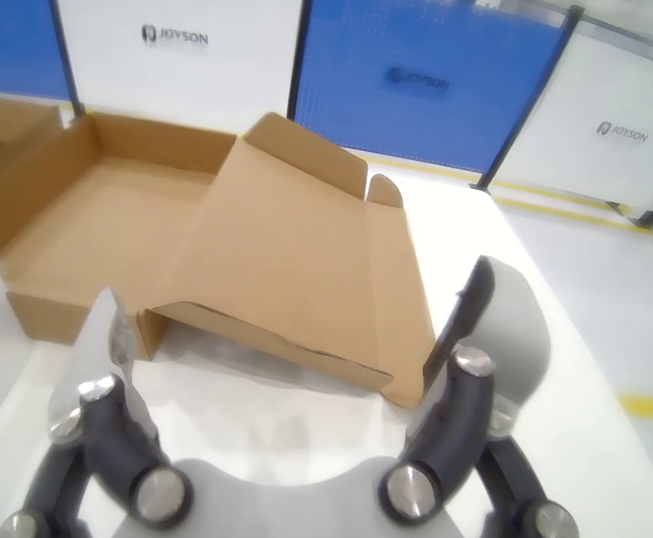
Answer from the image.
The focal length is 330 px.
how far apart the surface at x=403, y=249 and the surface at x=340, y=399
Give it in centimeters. It's about 23.4 centimeters.
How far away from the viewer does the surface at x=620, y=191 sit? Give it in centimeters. That's 285.5 centimeters.
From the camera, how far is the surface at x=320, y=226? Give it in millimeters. Around 407 millimeters.
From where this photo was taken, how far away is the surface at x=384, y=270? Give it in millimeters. Its depth is about 411 millimeters.
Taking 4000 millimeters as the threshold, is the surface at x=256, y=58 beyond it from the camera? no
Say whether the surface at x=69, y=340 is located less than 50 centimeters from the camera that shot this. yes
